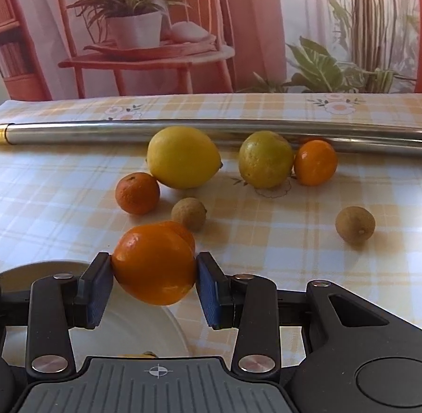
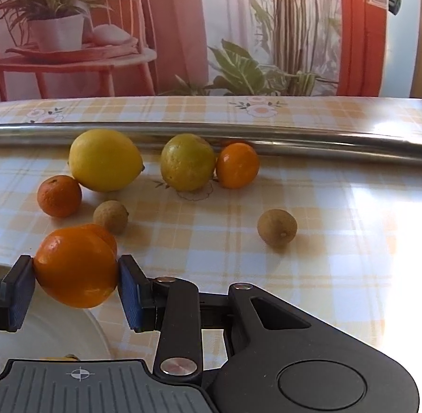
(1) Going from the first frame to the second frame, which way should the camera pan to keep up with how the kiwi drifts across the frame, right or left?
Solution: Left.
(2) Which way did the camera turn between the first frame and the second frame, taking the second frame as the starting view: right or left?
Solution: Left.
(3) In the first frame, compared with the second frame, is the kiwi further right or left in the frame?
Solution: Right.
